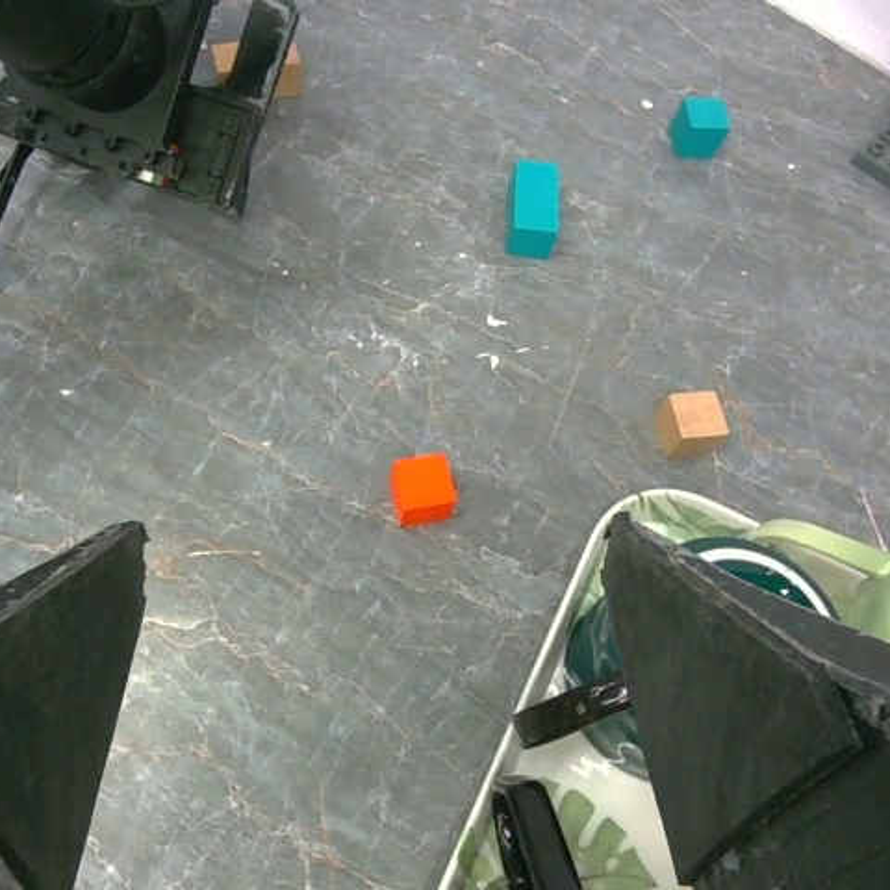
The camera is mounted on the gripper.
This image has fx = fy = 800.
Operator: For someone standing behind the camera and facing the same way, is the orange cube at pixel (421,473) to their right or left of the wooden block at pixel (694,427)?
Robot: Left
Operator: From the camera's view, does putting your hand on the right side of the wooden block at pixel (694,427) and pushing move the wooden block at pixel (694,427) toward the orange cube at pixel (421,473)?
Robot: Yes
